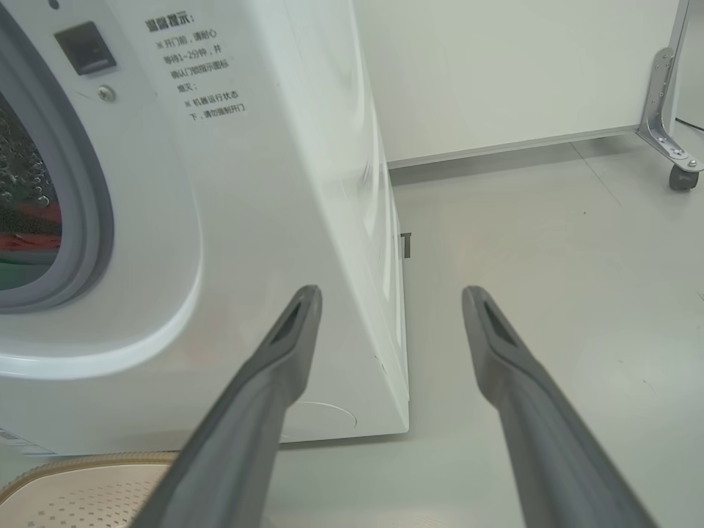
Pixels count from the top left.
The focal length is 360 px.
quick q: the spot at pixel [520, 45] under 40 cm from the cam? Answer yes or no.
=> no
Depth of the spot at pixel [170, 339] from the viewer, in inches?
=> approx. 12 in
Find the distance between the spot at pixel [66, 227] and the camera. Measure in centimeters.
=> approx. 24 cm
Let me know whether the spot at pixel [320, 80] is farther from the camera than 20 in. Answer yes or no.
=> no
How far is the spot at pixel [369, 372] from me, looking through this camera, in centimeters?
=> approx. 32 cm
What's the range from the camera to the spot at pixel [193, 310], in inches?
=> approx. 10 in
